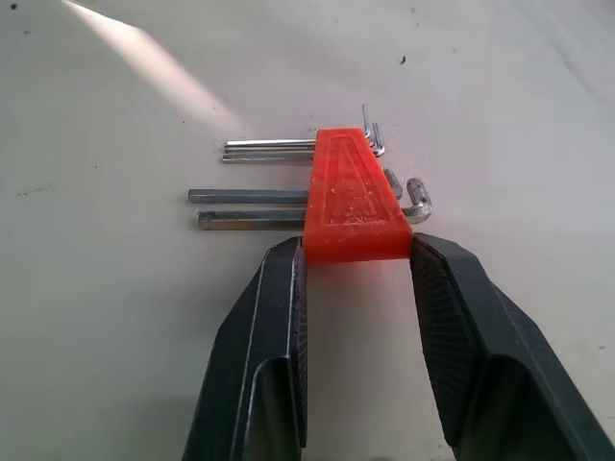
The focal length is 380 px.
Prompt: From where this photo was taken, how far away is the hex key holder at column 352, row 200? Spell it out.
Response: ten centimetres

Prompt: From the camera, how far is the surface at column 350, row 155? Spell it out.
Response: eleven centimetres

Prompt: Would the surface at column 90, row 166 be farther from the viewpoint than the surface at column 478, row 376? (Y/N)
Response: Y

Prompt: Say the depth of the surface at column 241, row 160. Spell it out.
Response: thirteen centimetres

Prompt: the depth at the surface at column 461, row 393? Spell it out.
Response: six centimetres

